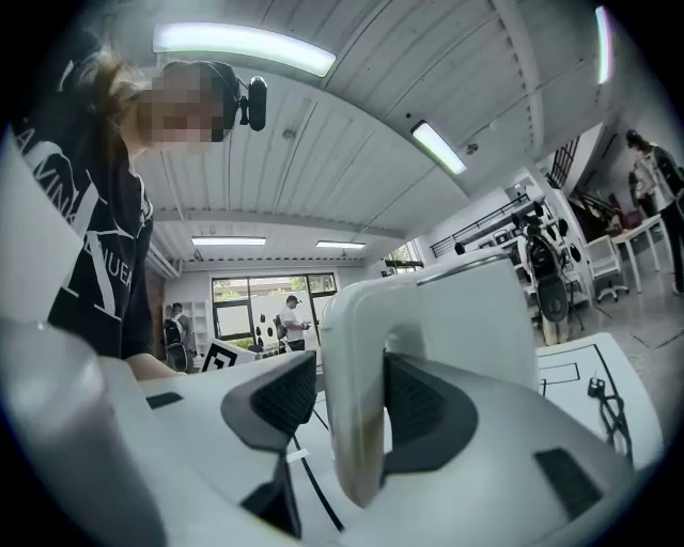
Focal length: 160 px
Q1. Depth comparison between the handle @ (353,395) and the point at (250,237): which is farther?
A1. the point at (250,237)

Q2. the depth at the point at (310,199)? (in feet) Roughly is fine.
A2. approximately 8 ft

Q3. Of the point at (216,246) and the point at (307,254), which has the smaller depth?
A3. the point at (216,246)

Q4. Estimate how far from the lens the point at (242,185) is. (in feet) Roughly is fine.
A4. approximately 6 ft

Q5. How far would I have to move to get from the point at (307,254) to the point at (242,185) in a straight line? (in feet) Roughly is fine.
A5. approximately 9 ft

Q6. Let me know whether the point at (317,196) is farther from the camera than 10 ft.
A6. no

